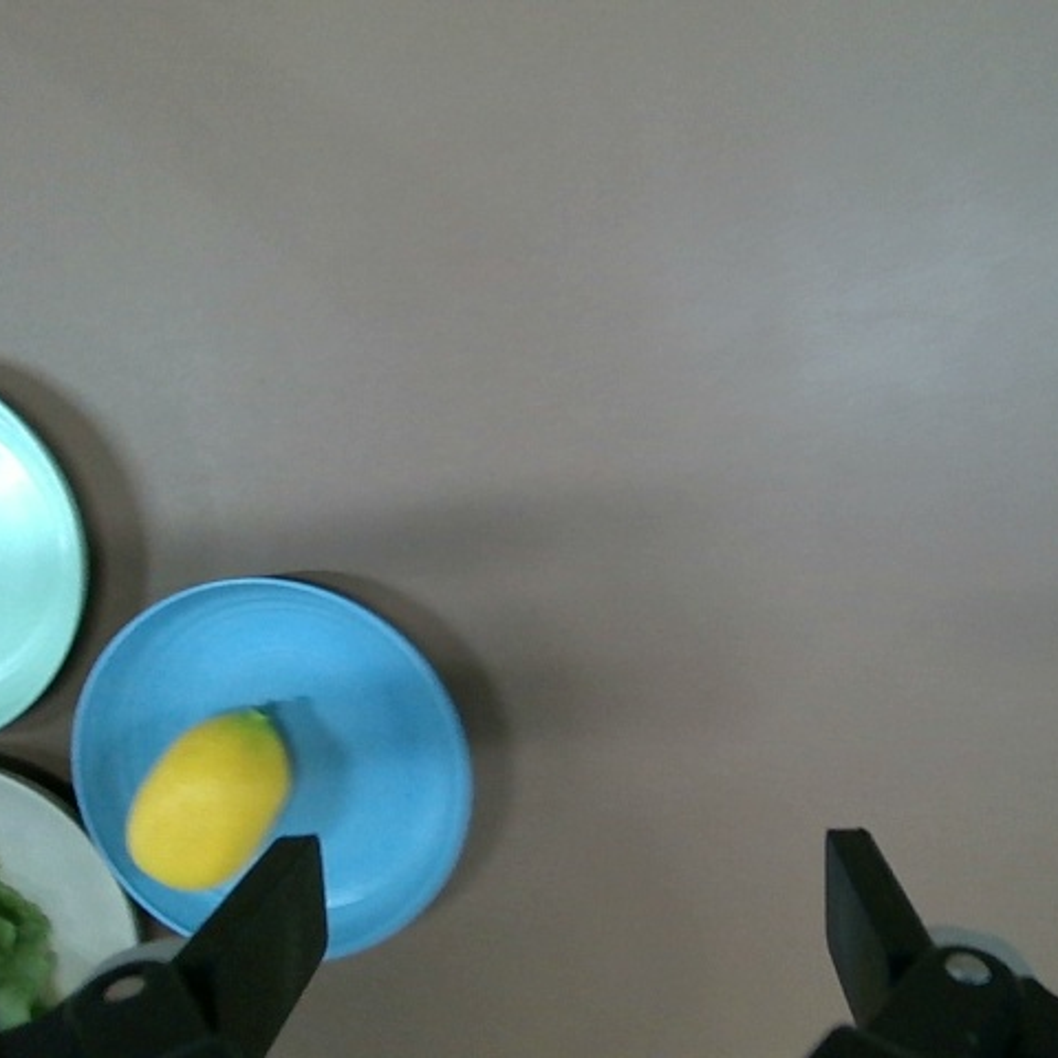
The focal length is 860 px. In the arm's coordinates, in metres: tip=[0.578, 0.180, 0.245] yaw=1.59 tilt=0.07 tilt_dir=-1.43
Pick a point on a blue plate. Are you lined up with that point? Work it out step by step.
Blue plate: at (366, 715)
Spot straight below the gripper: (645, 590)
Offset right in the image ~ -0.139 m
Offset up in the image ~ -0.061 m
Image right, in the arm's axes = (cos(yaw), sin(yaw)) = (cos(1.59), sin(1.59)) = (-0.019, 1.000)
Image up, in the arm's axes = (-sin(yaw), cos(yaw)) = (-1.000, -0.019)
Move = offset right * image right + offset up * image up = -0.139 * (-0.019, 1.000) + (-0.061) * (-1.000, -0.019) = (0.064, -0.138) m
New position = tip + move = (0.578, 0.180) + (0.064, -0.138) = (0.642, 0.042) m
Distance to move = sqrt(0.064**2 + (-0.138)**2) = 0.152 m
Lined up (within 0.02 m)? 0.152 >= 0.02, so no
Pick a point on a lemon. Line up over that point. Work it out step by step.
Lemon: at (210, 803)
Spot straight below the gripper: (645, 590)
Offset right in the image ~ -0.194 m
Offset up in the image ~ -0.086 m
Image right, in the arm's axes = (cos(yaw), sin(yaw)) = (cos(1.59), sin(1.59)) = (-0.019, 1.000)
Image up, in the arm's axes = (-sin(yaw), cos(yaw)) = (-1.000, -0.019)
Move = offset right * image right + offset up * image up = -0.194 * (-0.019, 1.000) + (-0.086) * (-1.000, -0.019) = (0.090, -0.192) m
New position = tip + move = (0.578, 0.180) + (0.090, -0.192) = (0.668, -0.012) m
Distance to move = sqrt(0.090**2 + (-0.192)**2) = 0.212 m
Lined up to begin with (within 0.02 m)? 0.212 >= 0.02, so no
